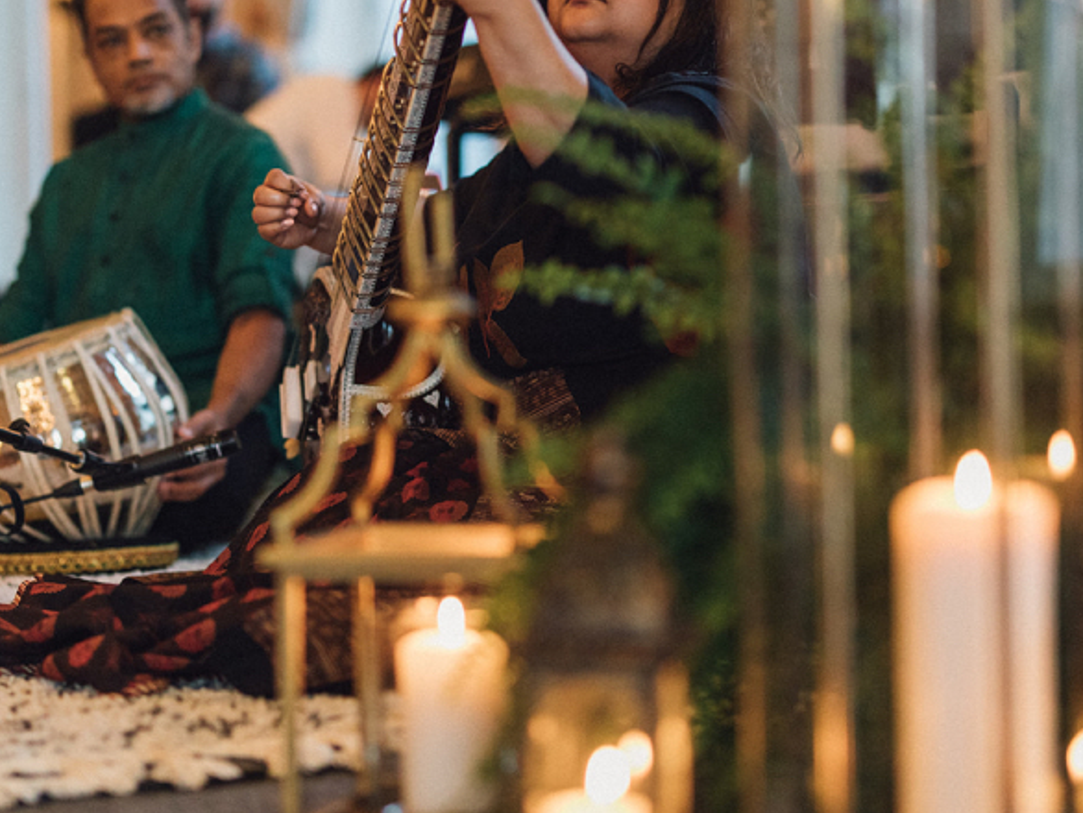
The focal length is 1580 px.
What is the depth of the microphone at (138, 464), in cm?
154.5
